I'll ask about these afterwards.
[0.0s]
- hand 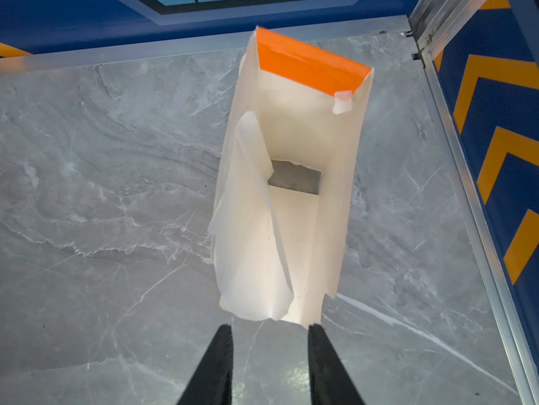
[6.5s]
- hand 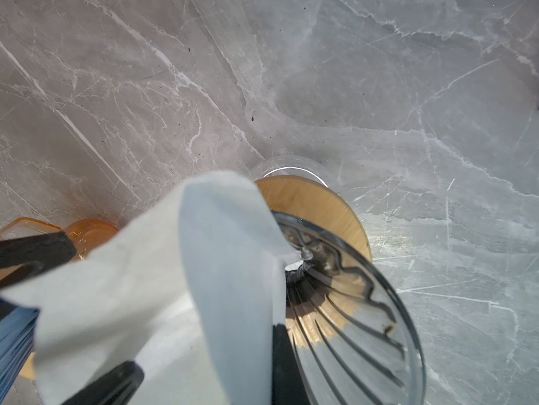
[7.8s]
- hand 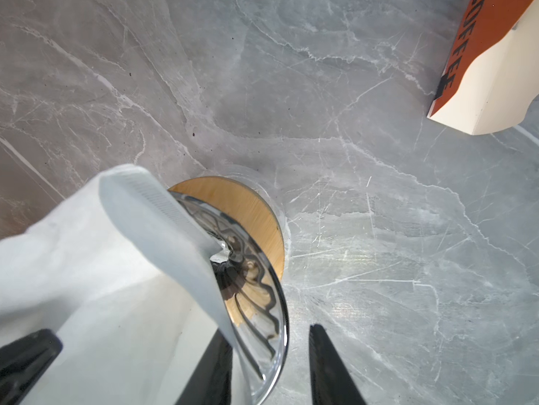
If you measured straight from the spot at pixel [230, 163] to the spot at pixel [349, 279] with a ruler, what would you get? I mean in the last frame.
Close to 18.9 centimeters.
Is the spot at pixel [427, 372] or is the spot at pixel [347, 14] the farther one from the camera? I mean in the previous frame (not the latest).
Farther: the spot at pixel [427, 372]
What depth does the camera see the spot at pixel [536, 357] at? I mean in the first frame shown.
Close to 24.9 centimeters.
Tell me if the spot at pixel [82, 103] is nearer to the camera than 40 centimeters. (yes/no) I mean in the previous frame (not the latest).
yes
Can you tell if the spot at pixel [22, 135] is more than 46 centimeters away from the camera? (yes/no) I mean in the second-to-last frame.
no
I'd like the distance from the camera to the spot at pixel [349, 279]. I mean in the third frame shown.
29.3 centimeters.
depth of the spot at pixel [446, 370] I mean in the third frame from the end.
Around 20.1 centimeters.
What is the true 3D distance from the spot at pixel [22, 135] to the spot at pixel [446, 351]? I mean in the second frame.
Around 53.6 centimeters, point to point.
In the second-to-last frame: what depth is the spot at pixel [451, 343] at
Close to 26.6 centimeters.
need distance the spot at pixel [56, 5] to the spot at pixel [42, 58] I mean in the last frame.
My estimate is 5.4 centimeters.
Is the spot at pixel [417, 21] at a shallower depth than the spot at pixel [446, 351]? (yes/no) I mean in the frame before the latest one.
yes
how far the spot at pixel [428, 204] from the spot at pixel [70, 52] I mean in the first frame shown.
Just about 38.7 centimeters.
